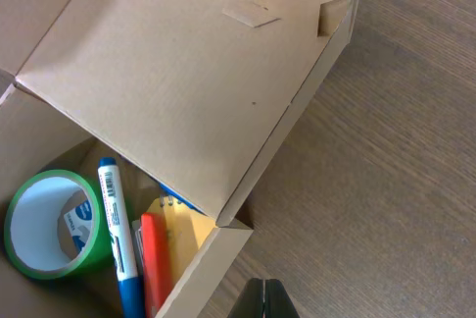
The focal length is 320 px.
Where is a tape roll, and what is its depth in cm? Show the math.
Pixel: (38, 258)
Endpoints: (43, 171), (63, 276)
Size in pixels = √((63 - 43)² + (276 - 171)²) = 107 px
True size ≈ 9.0 cm
Depth = focal length × true size / size in pixels = 320 × 9.0 / 107 = 26.9 cm
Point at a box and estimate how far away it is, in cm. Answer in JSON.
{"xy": [171, 82], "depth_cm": 20.8}
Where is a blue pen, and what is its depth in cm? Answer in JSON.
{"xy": [129, 281], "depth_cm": 24.5}
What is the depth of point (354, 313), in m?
0.26
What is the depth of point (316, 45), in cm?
19.5
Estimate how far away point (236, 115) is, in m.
0.20
